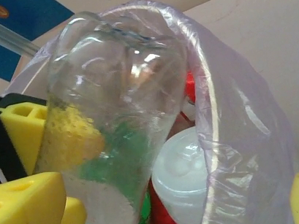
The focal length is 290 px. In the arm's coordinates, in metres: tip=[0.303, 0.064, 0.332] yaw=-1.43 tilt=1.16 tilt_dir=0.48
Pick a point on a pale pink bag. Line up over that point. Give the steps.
Pale pink bag: pixel (234, 129)
Where the gripper would land: (218, 200)
Error right in the image ~ 0.008 m
Error up in the image ~ 0.029 m
Image right, in the arm's axes = (cos(yaw), sin(yaw)) = (cos(-1.43), sin(-1.43)) = (0.140, -0.990)
Image up, in the arm's axes = (-sin(yaw), cos(yaw)) = (0.990, 0.140)
Move = error right * image right + error up * image up = 0.008 * (0.140, -0.990) + 0.029 * (0.990, 0.140) = (0.030, -0.004) m
New position = tip + move = (0.303, 0.064) + (0.030, -0.004) = (0.333, 0.060) m
Distance to move = sqrt(0.030**2 + (-0.004)**2) = 0.030 m
Lined up already (within 0.02 m)? 0.030 >= 0.02, so no
